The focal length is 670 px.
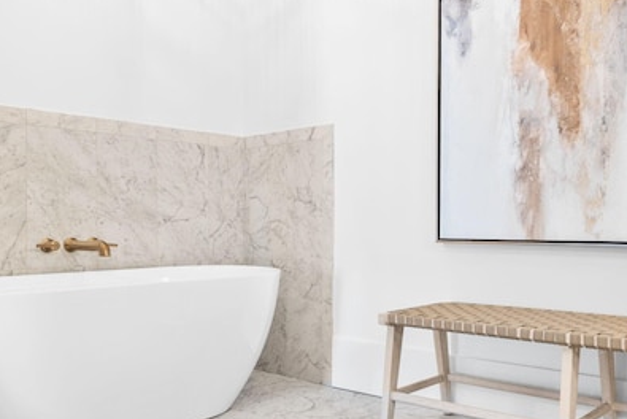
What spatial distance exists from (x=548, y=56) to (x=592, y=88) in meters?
0.20

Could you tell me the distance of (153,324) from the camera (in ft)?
7.19

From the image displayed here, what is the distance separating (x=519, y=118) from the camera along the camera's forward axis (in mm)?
2261

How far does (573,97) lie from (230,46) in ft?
5.94

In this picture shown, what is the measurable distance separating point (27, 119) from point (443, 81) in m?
1.57

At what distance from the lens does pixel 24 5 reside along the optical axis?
8.85 ft

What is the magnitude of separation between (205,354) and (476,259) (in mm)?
1020

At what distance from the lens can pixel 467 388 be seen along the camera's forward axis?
2.42 meters

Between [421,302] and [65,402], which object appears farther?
[421,302]

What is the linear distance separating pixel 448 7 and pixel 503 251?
0.93 m

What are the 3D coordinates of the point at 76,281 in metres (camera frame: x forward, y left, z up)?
(2.65, 0.90, -0.28)

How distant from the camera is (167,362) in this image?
7.39ft

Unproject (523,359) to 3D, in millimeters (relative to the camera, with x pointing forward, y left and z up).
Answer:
(2271, -728, -521)

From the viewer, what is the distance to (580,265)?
214 cm

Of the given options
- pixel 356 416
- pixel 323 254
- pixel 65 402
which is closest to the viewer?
pixel 65 402

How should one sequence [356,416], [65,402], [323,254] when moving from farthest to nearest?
[323,254] → [356,416] → [65,402]

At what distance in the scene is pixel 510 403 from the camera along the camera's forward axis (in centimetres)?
229

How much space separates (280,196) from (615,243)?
62.5 inches

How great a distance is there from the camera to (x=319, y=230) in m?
2.97

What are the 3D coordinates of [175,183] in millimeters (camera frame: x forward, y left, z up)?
(3113, 617, 117)

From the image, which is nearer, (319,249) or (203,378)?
(203,378)

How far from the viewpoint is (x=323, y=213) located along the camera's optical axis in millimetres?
2952

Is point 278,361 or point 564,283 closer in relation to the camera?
point 564,283
